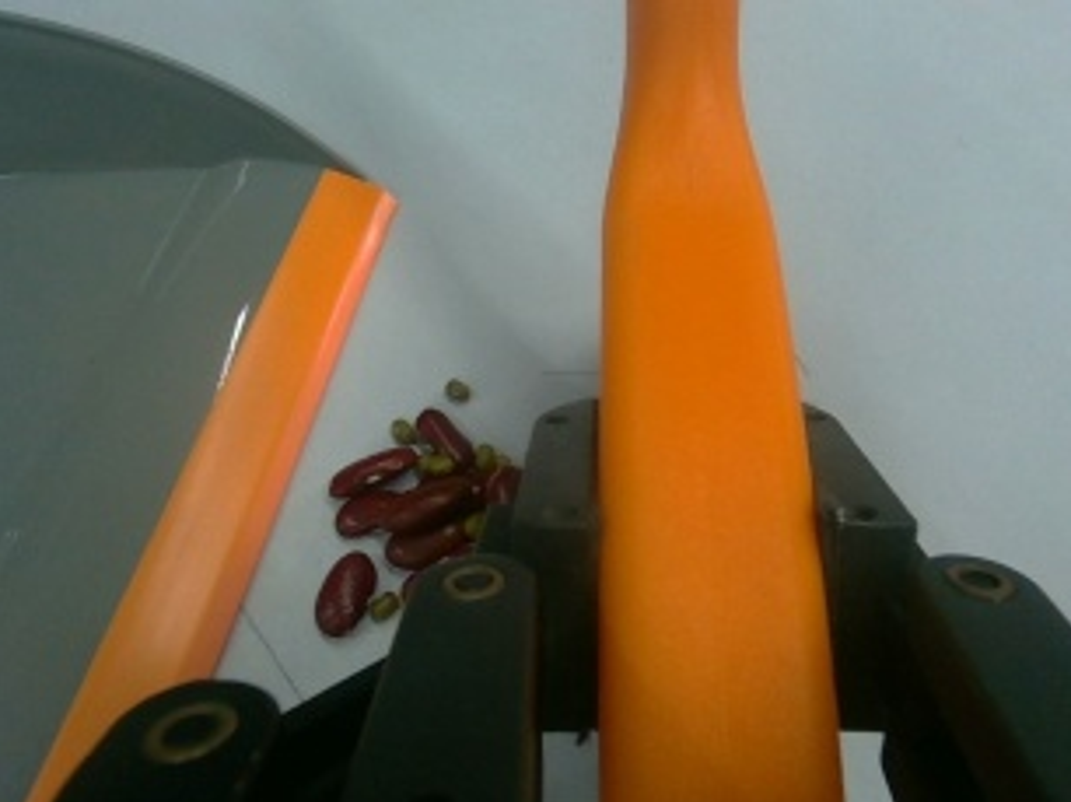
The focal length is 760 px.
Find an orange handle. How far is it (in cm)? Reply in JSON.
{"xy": [719, 726], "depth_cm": 7.0}
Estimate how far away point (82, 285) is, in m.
0.158
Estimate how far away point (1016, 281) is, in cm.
18.7
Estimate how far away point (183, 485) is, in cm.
13.8
